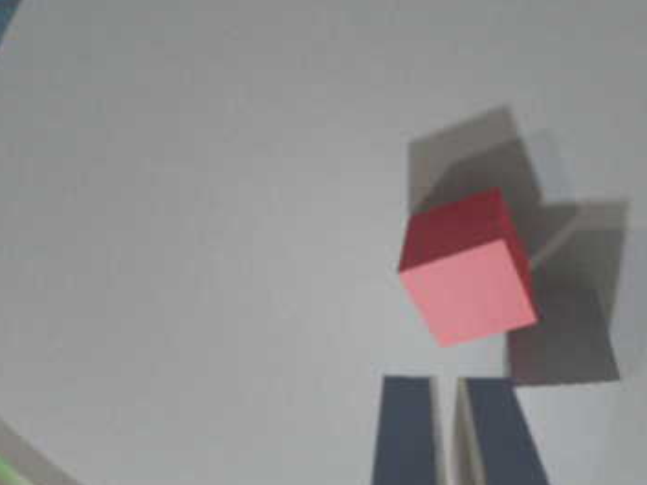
From the lens, the cube at (466, 269) is about 7.2 inches away.
From the lens, the block at (565, 383) is about 7.1 inches away.
From the lens, the spot at pixel (241, 55) is about 8.1 inches away.
From the lens, the spot at pixel (142, 6) is about 8.0 inches away.
From the lens, the spot at pixel (624, 458) is about 11.5 inches away.
